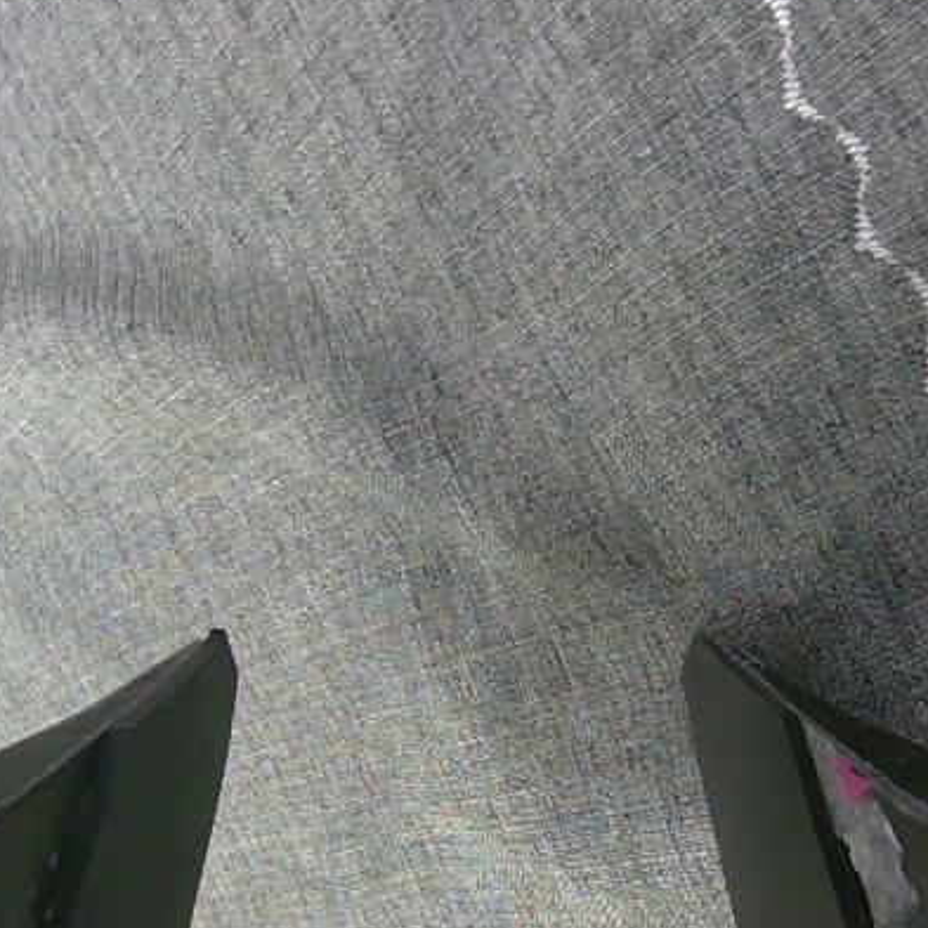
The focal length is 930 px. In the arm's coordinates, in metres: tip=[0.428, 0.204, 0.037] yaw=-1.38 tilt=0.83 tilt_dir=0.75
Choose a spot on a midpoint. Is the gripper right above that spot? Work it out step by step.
Midpoint: pixel (456, 650)
Where the gripper would land: (525, 626)
Offset right in the image: about -0.014 m
Offset up in the image: about -0.006 m
Image right, in the arm's axes = (cos(yaw), sin(yaw)) = (cos(-1.38), sin(-1.38)) = (0.190, -0.982)
Image up, in the arm's axes = (-sin(yaw), cos(yaw)) = (0.982, 0.190)
Move = offset right * image right + offset up * image up = -0.014 * (0.190, -0.982) + (-0.006) * (0.982, 0.190) = (-0.009, 0.013) m
Goal = tip + move = (0.428, 0.204) + (-0.009, 0.013) = (0.419, 0.217) m
Distance to move = sqrt((-0.009)^2 + 0.013^2) = 0.016 m
Lined up (within 0.02 m)? 0.016 < 0.02, so yes
